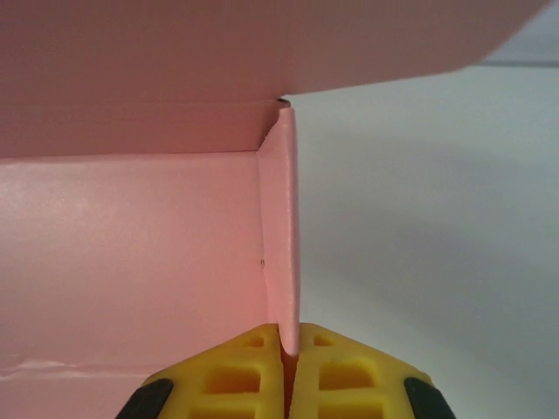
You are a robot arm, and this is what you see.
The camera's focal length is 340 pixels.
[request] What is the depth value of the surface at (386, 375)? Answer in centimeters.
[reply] 6.5 cm.
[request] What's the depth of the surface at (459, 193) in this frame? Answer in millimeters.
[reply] 357 mm.
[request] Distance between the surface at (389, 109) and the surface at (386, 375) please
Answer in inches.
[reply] 19.5 in.
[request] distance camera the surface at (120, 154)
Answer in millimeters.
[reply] 128 mm.
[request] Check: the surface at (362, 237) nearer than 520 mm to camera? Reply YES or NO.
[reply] YES.
